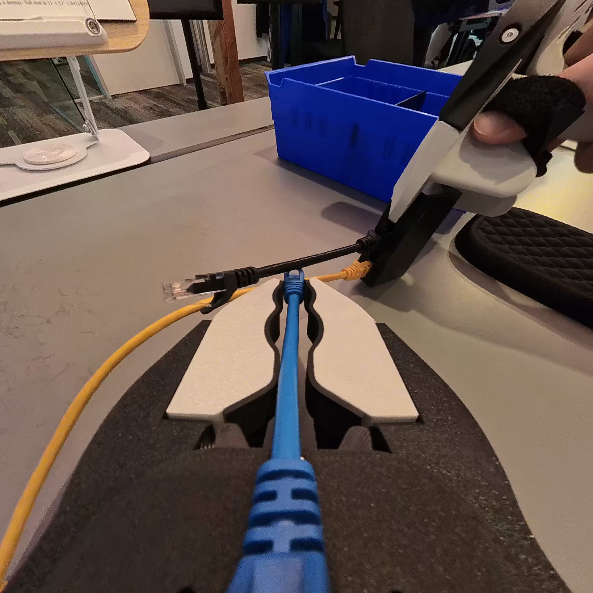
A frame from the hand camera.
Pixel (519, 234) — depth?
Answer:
260 millimetres
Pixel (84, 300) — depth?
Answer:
212 millimetres
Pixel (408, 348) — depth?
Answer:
85 millimetres
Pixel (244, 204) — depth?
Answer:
314 millimetres
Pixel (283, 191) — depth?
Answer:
336 millimetres
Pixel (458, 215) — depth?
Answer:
314 millimetres
